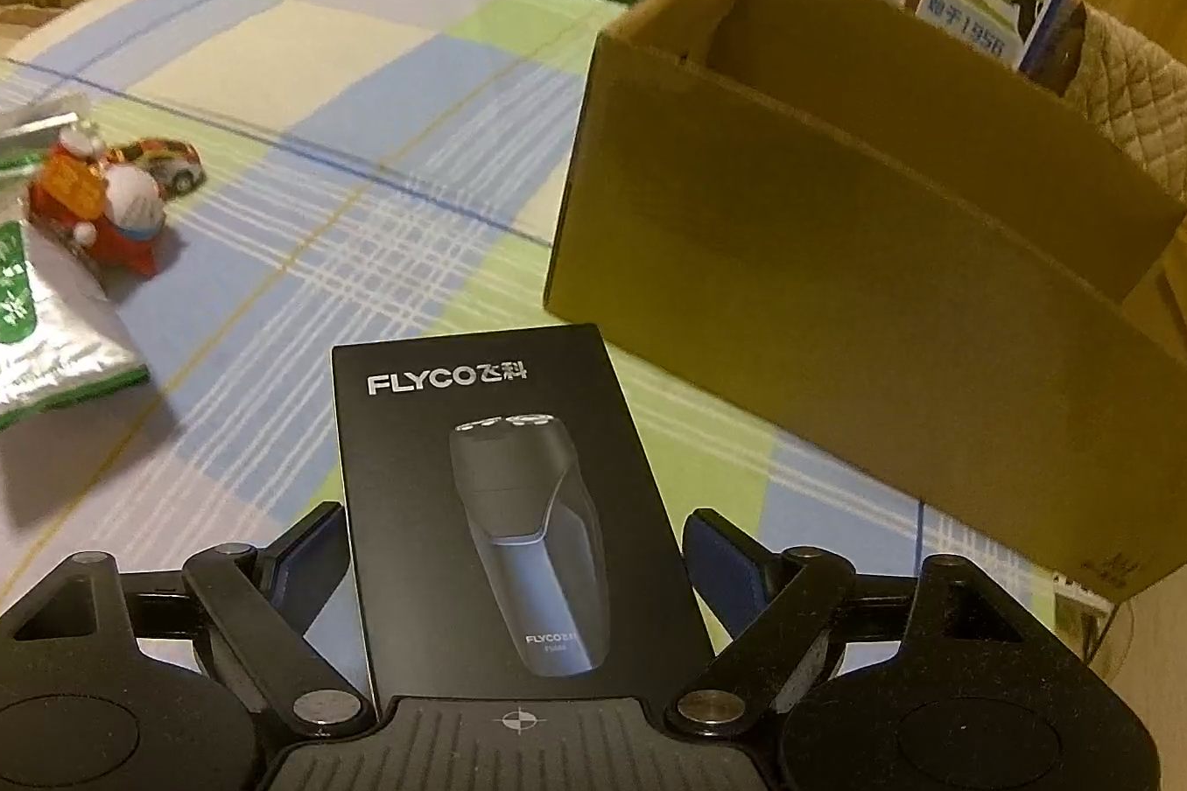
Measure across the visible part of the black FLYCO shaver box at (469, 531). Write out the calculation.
Actual size ≈ 6.6 cm
Opposite edges: (352, 544), (664, 510)
Size in the image = √((664 - 352)² + (544 - 510)²) = 314 px
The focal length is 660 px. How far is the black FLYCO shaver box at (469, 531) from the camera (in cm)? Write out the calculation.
Depth = focal length · actual size / size in the image = 660 · 6.6 / 314 = 13.9 cm
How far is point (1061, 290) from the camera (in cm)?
14.7
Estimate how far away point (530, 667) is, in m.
0.114
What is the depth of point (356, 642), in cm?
17.2
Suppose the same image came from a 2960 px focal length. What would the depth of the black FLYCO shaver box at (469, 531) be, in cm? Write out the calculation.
Depth = focal length · actual size / size in the image = 2960 · 6.6 / 314 = 62.2 cm
